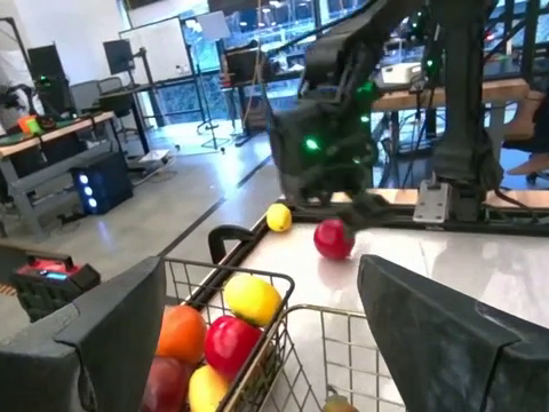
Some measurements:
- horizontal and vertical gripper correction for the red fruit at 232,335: Left: 0 in / down: 8 in
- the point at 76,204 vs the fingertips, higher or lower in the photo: Higher
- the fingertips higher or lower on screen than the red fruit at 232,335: Higher
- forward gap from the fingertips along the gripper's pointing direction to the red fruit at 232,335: 9 in
